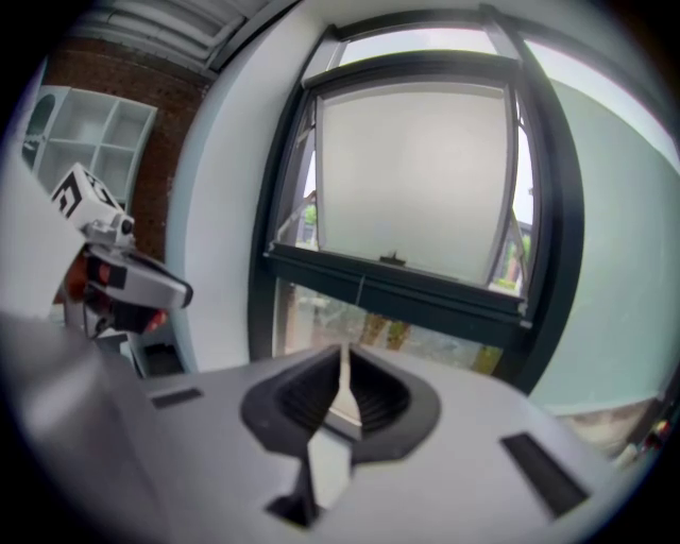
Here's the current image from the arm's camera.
Looking through the camera, the spot at (396, 231) is about 25.5in away.
Depth-wise, the spot at (380, 218) exceeds the spot at (237, 137) by 10.4in.
The distance from the camera to the spot at (215, 141) is 13.5in.
Measured from the camera, the spot at (321, 221) is 31.4in away.
Looking through the camera, the spot at (261, 347) is about 27.1in away.
